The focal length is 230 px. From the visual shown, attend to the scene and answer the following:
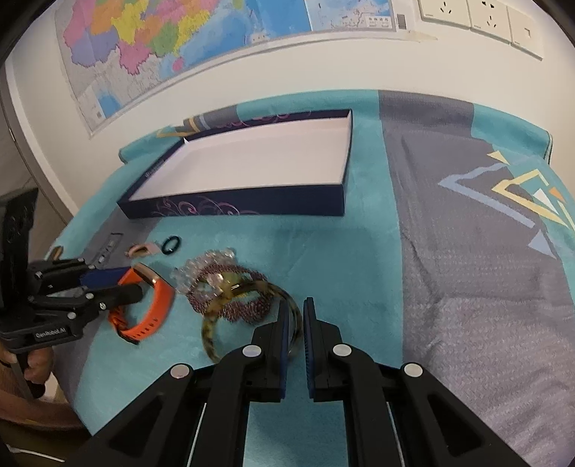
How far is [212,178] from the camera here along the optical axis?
27.7 cm

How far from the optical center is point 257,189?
7.14 inches

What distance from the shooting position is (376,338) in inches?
4.32

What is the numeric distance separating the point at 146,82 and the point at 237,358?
60.6 cm

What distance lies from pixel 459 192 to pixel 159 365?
28.6 cm

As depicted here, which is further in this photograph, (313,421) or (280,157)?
(280,157)

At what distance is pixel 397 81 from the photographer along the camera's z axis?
0.942 ft

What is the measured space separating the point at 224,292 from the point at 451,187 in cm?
21.6

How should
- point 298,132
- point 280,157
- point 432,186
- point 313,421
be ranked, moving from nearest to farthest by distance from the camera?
point 313,421
point 432,186
point 280,157
point 298,132

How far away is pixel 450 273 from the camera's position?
0.123 m

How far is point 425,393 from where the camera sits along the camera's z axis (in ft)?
0.153

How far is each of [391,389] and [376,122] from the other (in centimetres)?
32.8

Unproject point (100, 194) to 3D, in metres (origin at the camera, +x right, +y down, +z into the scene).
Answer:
(-0.448, -0.102, 0.415)

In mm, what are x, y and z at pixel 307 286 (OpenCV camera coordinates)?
(13, 34, 145)

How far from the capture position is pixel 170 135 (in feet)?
1.511

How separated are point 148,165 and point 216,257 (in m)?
0.402

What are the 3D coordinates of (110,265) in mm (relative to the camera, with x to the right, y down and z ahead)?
(-215, 34, 217)

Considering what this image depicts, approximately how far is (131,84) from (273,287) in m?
0.618

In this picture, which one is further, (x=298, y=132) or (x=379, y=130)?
(x=298, y=132)

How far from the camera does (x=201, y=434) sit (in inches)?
1.43

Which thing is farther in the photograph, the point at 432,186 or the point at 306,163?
the point at 306,163

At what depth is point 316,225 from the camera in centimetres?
18.1

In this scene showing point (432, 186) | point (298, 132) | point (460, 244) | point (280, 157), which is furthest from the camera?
point (298, 132)
